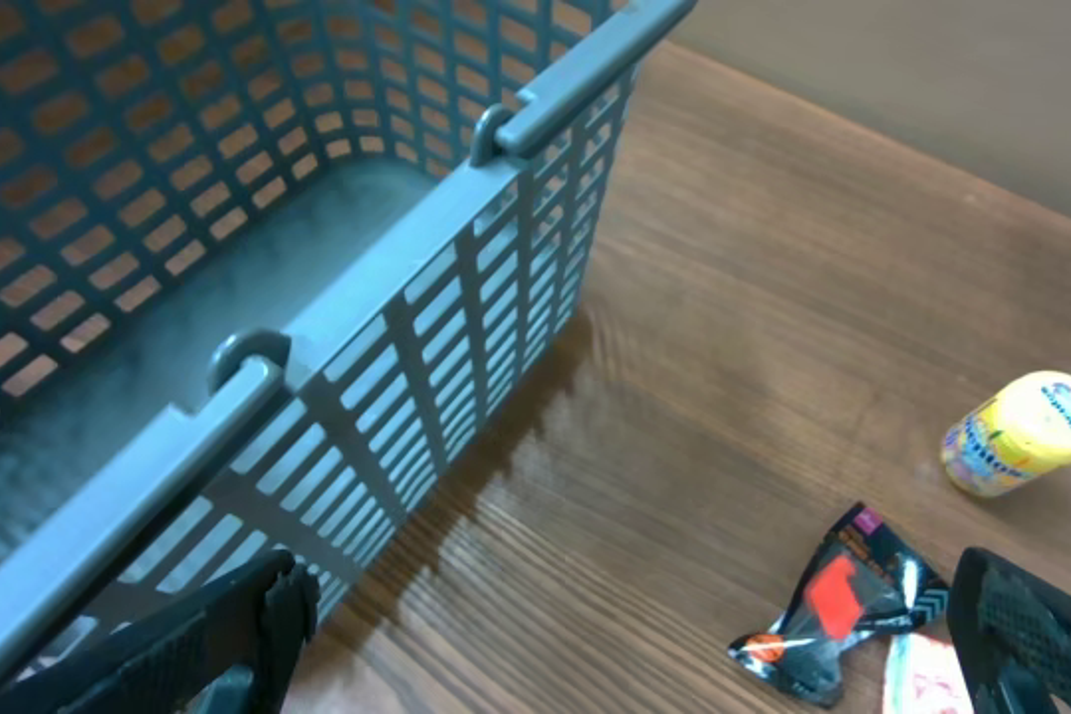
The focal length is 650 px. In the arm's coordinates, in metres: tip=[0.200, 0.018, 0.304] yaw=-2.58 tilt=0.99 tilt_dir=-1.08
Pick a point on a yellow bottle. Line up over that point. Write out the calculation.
Yellow bottle: pixel (1036, 427)
Going straight down, the gripper lands at: (562, 694)
Offset right in the image ≈ 0.274 m
Offset up in the image ≈ 0.142 m
Image right, in the arm's axes = (cos(yaw), sin(yaw)) = (cos(-2.58), sin(-2.58)) = (-0.846, -0.533)
Image up, in the arm's axes = (-sin(yaw), cos(yaw)) = (0.533, -0.846)
Move = offset right × image right + offset up × image up = 0.274 × (-0.846, -0.533) + 0.142 × (0.533, -0.846) = (-0.156, -0.266) m
New position = tip + move = (0.200, 0.018) + (-0.156, -0.266) = (0.044, -0.248) m
Distance to move = √((-0.156)² + (-0.266)²) = 0.308 m
Lined up already (within 0.02 m)? 0.308 ≥ 0.02, so no
